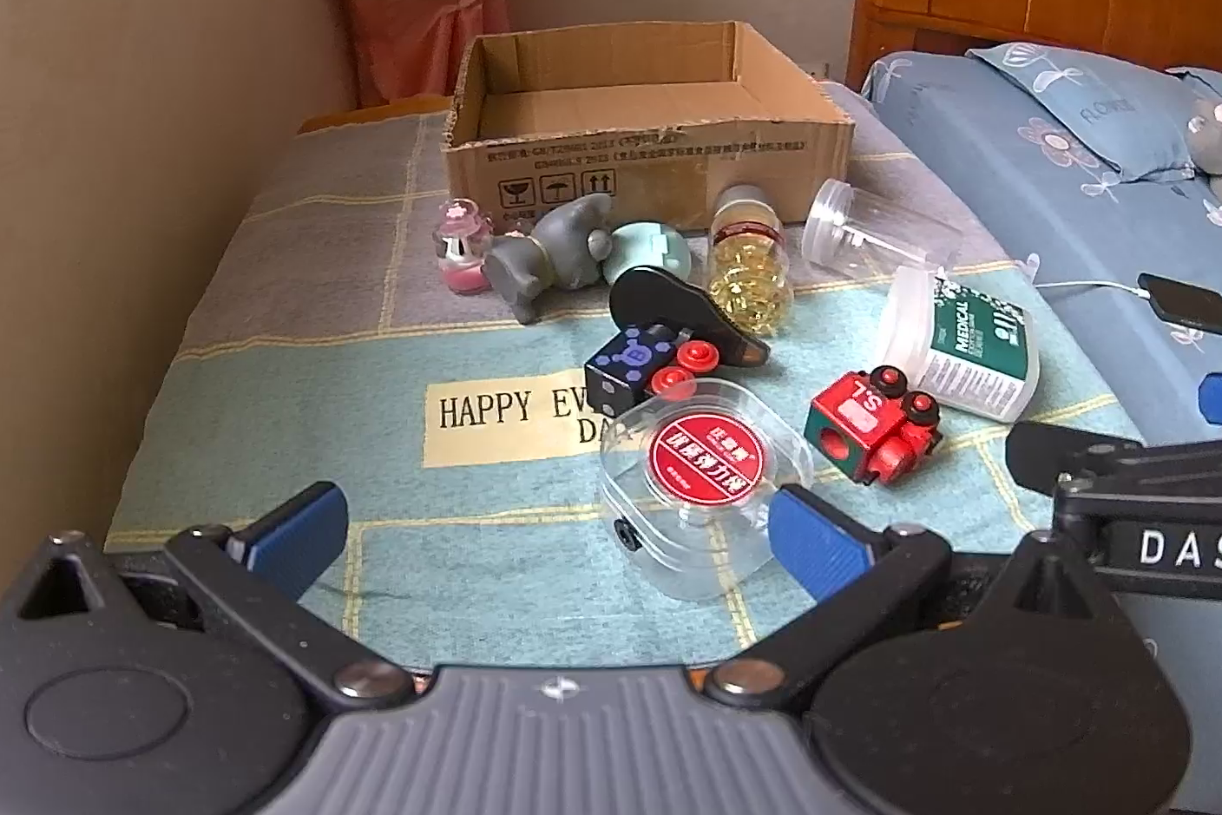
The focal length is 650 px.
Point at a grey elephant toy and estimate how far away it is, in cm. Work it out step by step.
Location: (564, 252)
Opposite edges: (496, 291), (604, 222)
Span in the image = sqrt((604 - 496)^2 + (291 - 222)^2) = 128 px
Physical span: about 6.8 cm
Depth = focal length * physical span / span in the image = 650 * 6.8 / 128 = 34.5 cm
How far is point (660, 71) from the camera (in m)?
0.553
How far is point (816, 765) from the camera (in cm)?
4.6
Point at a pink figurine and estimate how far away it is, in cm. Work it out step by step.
Location: (463, 232)
Opposite edges: (462, 199), (462, 293)
Span in the image = 293 - 199 = 94 px
Physical span: about 5.4 cm
Depth = focal length * physical span / span in the image = 650 * 5.4 / 94 = 37.3 cm
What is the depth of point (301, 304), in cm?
37.2
